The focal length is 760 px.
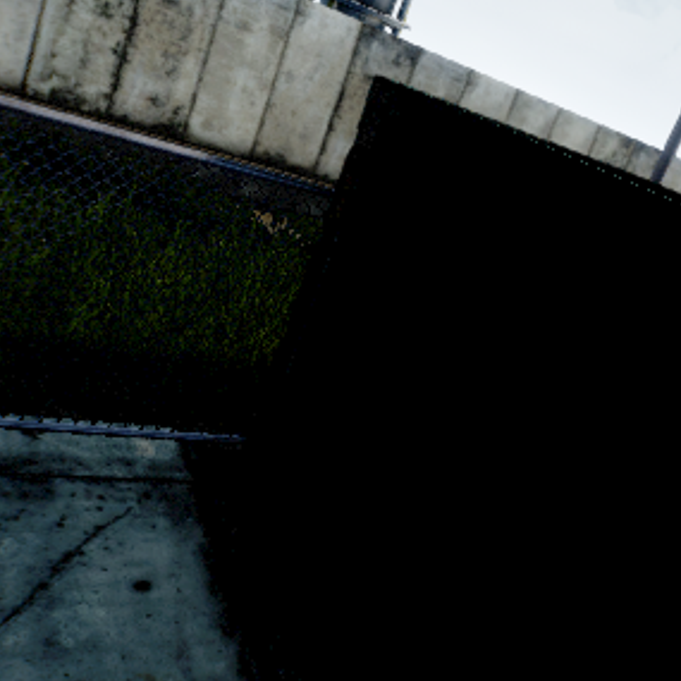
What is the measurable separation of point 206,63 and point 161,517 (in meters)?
9.61

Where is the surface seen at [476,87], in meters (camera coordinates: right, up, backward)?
(2.73, 5.05, -14.64)

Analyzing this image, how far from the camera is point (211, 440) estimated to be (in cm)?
577

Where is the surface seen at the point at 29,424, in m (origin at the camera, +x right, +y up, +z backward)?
(-1.96, -0.51, -5.22)

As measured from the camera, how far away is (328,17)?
513 inches

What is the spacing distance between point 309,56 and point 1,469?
33.4 feet

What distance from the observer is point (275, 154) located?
13.9 m

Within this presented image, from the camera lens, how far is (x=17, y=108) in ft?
14.1

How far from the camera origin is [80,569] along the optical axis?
4455 millimetres

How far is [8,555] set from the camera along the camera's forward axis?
4392 mm

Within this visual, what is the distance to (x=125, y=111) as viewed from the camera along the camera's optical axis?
12640 millimetres

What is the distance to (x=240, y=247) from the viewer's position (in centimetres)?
1031

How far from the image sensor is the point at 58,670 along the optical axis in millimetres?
3840

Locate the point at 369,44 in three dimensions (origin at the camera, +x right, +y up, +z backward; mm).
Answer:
(549, 5383, -13492)
